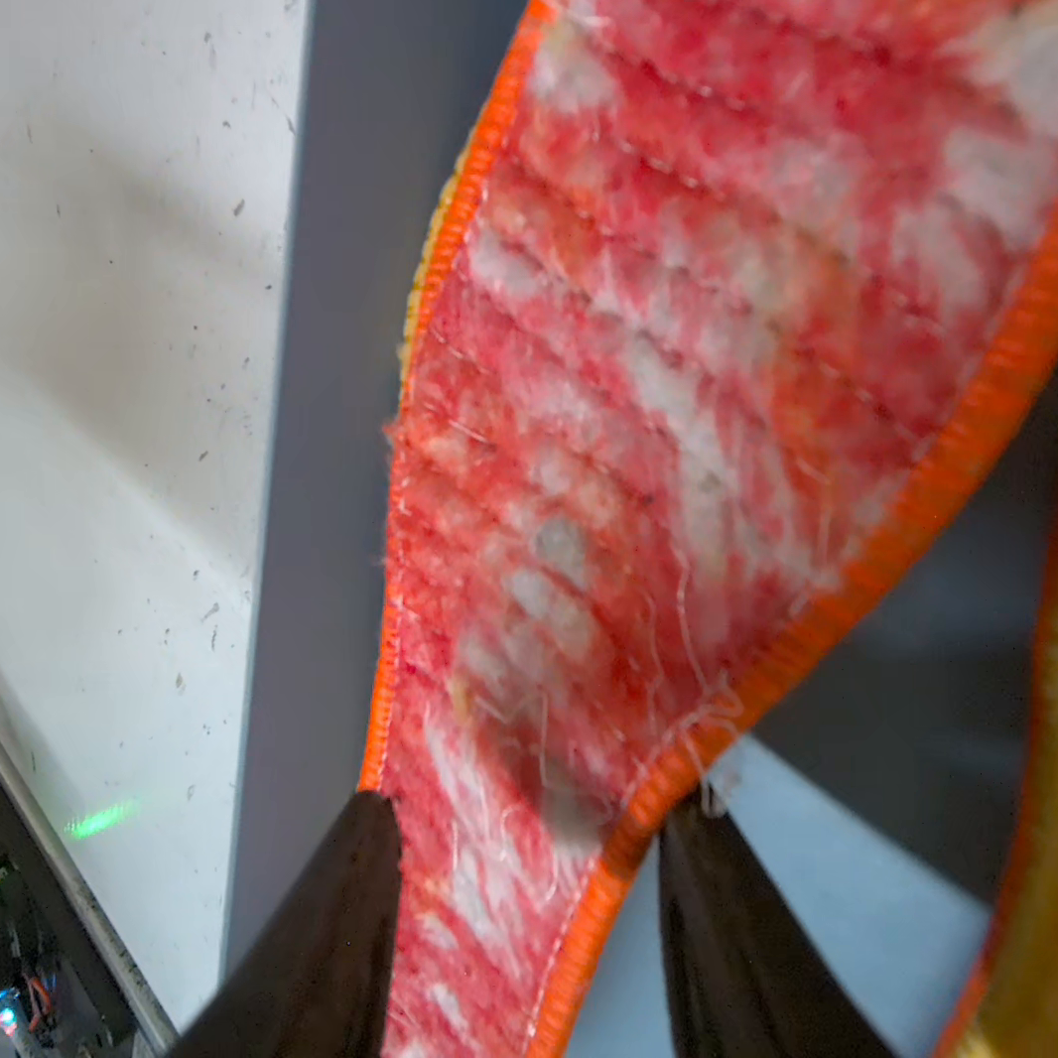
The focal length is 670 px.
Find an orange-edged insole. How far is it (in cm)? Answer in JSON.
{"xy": [842, 96], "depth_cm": 7.1}
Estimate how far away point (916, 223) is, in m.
0.07
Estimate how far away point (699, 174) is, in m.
0.08
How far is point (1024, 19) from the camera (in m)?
0.06
